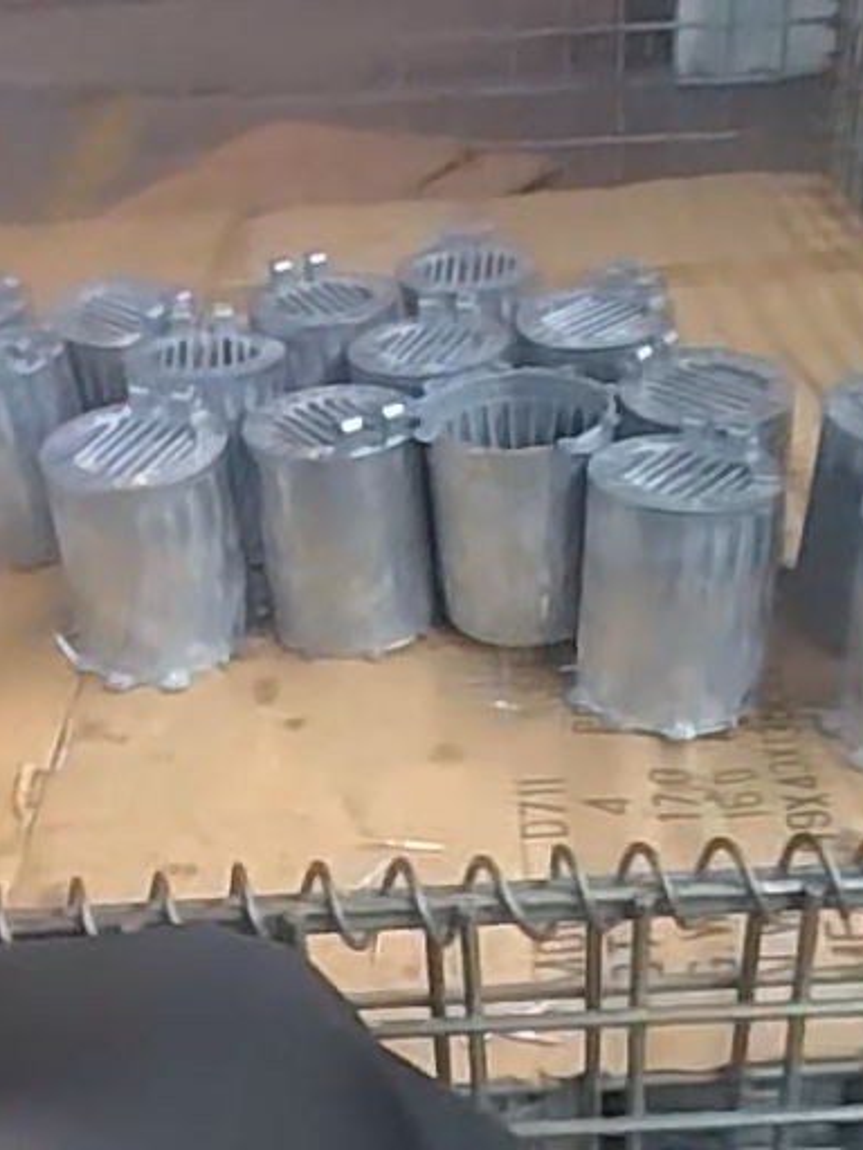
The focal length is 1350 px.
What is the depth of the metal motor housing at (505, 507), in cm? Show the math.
Opposite edges: (515, 369), (515, 650)
Physical size ~ 14.0 cm
Apparent size = 650 - 369 = 281 px
Depth = focal length * physical size / apparent size = 1350 * 14.0 / 281 = 67.3 cm
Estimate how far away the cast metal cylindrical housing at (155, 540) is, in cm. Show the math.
Opposite edges: (140, 392), (165, 690)
Physical size ~ 14.8 cm
Apparent size = sqrt((165 - 140)**2 + (690 - 392)**2) = 299 px
Depth = focal length * physical size / apparent size = 1350 * 14.8 / 299 = 66.8 cm
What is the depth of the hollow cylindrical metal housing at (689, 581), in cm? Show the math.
Opposite edges: (689, 422), (666, 739)
Physical size ~ 14.6 cm
Apparent size = sqrt((689 - 666)**2 + (739 - 422)**2) = 318 px
Depth = focal length * physical size / apparent size = 1350 * 14.6 / 318 = 62.0 cm
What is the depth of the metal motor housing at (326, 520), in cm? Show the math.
Opposite edges: (322, 386), (366, 657)
Physical size ~ 13.8 cm
Apparent size = sqrt((366 - 322)**2 + (657 - 386)**2) = 275 px
Depth = focal length * physical size / apparent size = 1350 * 13.8 / 275 = 67.7 cm
